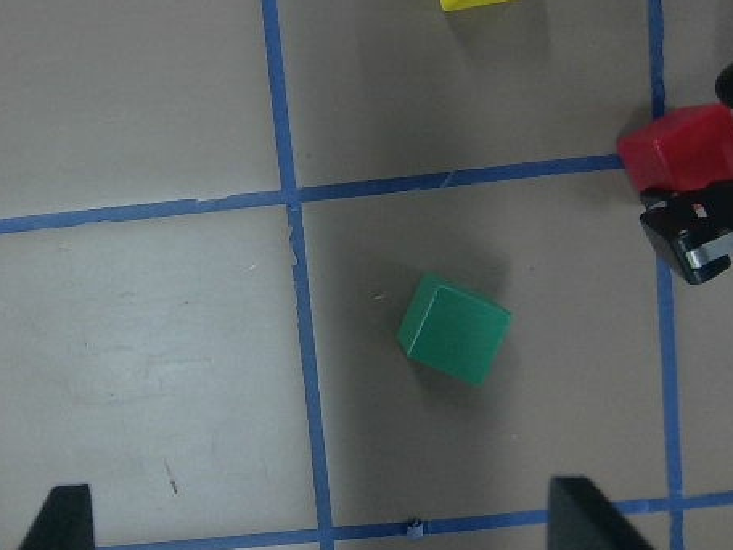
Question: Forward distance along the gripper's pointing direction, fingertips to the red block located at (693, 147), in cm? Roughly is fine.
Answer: 29

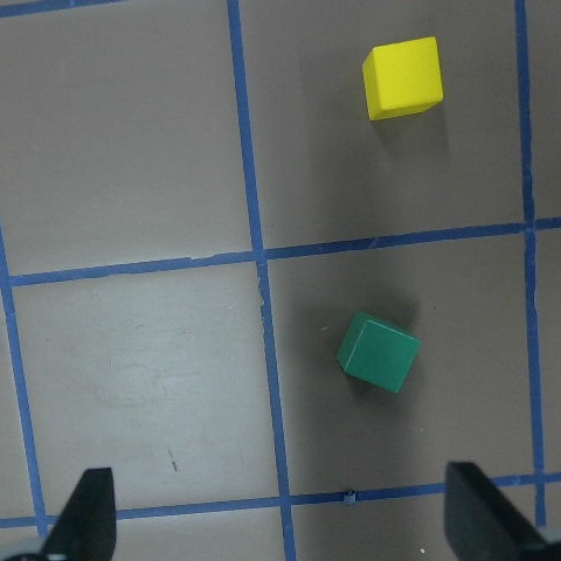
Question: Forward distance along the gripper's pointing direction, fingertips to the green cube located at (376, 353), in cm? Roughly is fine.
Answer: 29

